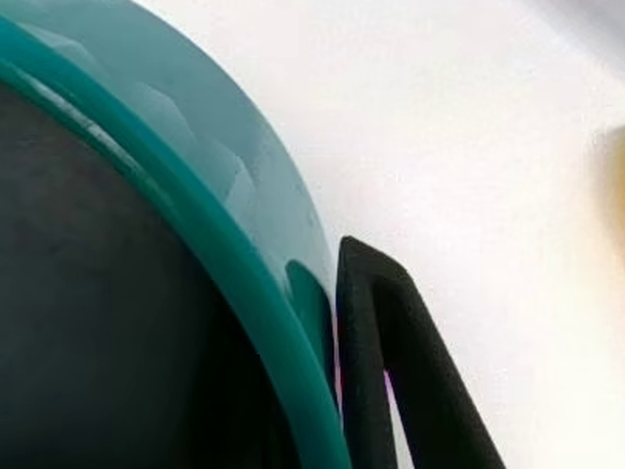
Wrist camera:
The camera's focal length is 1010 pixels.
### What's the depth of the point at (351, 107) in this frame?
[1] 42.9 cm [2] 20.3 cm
1

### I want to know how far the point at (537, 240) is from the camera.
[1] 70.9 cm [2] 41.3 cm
2

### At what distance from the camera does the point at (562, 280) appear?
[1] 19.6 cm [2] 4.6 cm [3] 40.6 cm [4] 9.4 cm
3

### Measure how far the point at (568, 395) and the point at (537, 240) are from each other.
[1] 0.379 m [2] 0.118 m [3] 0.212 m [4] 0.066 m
4

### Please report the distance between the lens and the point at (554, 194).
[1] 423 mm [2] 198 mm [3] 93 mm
1

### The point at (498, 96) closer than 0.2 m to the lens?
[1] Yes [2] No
2

